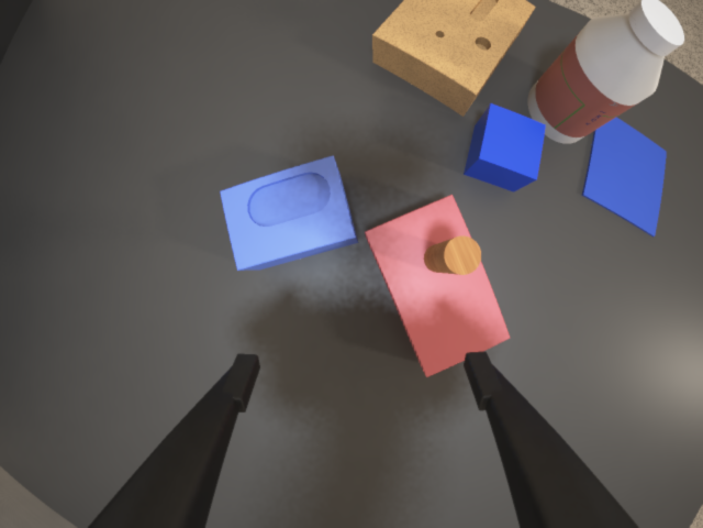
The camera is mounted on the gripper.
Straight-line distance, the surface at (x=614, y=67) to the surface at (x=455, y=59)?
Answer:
102 millimeters
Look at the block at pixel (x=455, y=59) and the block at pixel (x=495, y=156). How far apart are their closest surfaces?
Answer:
10 millimeters
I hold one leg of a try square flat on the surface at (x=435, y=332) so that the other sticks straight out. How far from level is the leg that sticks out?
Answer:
90°
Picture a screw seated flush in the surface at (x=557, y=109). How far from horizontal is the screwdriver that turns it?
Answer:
0°
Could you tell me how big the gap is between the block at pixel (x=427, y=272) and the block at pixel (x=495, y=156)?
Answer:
27 millimeters
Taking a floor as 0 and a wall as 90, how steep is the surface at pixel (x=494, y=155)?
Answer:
0°
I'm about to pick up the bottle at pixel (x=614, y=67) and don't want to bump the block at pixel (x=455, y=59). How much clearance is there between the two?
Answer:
31 millimeters
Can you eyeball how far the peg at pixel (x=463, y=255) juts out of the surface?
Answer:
59 millimeters
